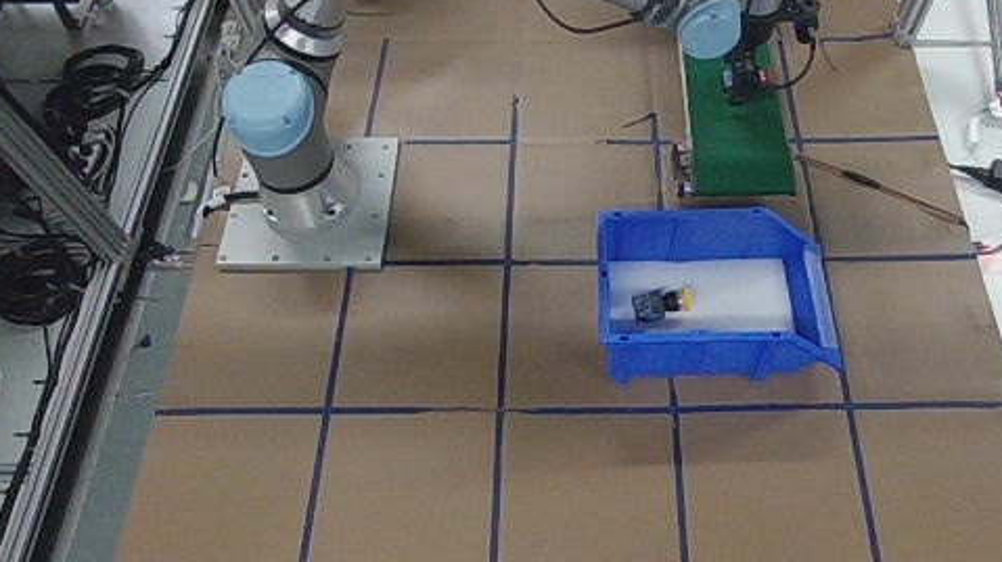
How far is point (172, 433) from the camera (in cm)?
105.2
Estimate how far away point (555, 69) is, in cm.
138.4
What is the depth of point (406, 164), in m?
1.27
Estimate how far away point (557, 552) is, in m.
0.97
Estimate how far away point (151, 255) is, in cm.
213.4
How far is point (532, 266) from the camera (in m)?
1.18
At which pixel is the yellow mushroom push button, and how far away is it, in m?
(649, 306), 1.081 m
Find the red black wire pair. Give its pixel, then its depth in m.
(856, 178), 1.251 m
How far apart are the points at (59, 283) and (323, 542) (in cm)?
137.7
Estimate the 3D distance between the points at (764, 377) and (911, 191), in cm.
42.1
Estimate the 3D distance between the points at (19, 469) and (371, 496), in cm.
118.9
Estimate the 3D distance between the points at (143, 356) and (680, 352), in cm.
158.8
